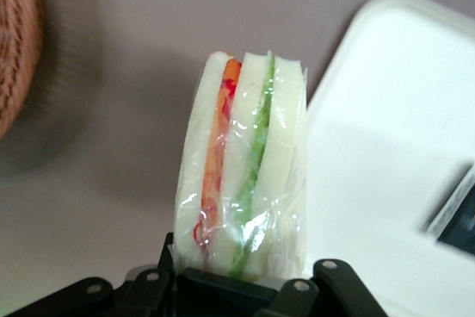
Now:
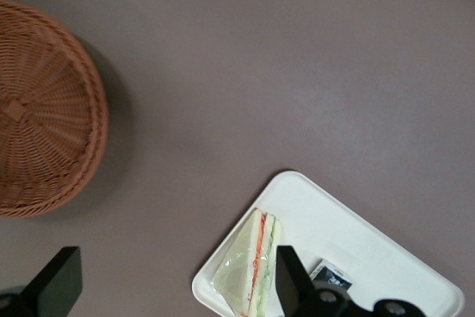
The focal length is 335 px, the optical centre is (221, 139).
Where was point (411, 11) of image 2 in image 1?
out of view
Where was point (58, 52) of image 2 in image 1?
out of view
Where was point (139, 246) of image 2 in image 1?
[149, 193]
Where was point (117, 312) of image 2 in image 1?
hidden
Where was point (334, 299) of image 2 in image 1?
on the gripper
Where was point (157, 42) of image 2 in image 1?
out of view
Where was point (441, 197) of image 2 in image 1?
out of view
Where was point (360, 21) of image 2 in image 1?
out of view
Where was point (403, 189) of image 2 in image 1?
out of view
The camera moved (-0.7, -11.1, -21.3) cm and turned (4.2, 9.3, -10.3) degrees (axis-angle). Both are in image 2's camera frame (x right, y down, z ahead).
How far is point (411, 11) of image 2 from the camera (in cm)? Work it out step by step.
Same point in image 1: out of view, so can't triangulate
Depth by eye ~ 46.0 cm
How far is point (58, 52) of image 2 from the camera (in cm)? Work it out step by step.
Same point in image 1: out of view, so can't triangulate
Depth by eye ~ 46.8 cm
